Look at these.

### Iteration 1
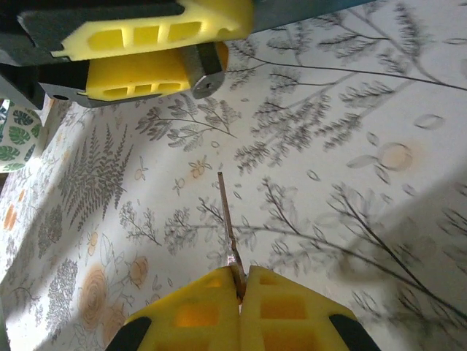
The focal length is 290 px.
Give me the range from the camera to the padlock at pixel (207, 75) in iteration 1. The z-distance from the camera to the padlock at pixel (207, 75) in iteration 1 is 10.3 centimetres.

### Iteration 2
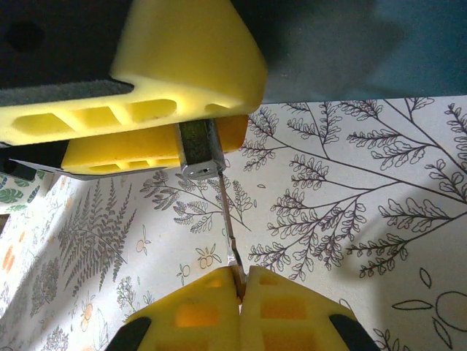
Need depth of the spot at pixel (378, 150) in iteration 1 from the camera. From where the picture was taken, the spot at pixel (378, 150) in iteration 1 is about 9.3 centimetres away.
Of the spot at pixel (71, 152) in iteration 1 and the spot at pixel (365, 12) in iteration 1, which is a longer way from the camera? Of the spot at pixel (71, 152) in iteration 1 and the spot at pixel (365, 12) in iteration 1, the camera is farther from the spot at pixel (71, 152) in iteration 1.
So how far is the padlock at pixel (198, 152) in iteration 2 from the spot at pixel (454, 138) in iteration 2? Straight-line distance, the padlock at pixel (198, 152) in iteration 2 to the spot at pixel (454, 138) in iteration 2: 7.4 centimetres.
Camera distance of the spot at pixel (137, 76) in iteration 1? Measured from the camera, the spot at pixel (137, 76) in iteration 1 is 11.6 centimetres away.
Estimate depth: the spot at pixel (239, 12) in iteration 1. The spot at pixel (239, 12) in iteration 1 is at a depth of 9.1 centimetres.
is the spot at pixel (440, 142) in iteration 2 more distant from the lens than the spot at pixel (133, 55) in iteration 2 Yes
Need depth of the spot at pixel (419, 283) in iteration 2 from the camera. From the lens, the spot at pixel (419, 283) in iteration 2 is about 7.6 centimetres away.
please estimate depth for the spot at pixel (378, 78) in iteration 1 The depth of the spot at pixel (378, 78) in iteration 1 is 10.0 centimetres.
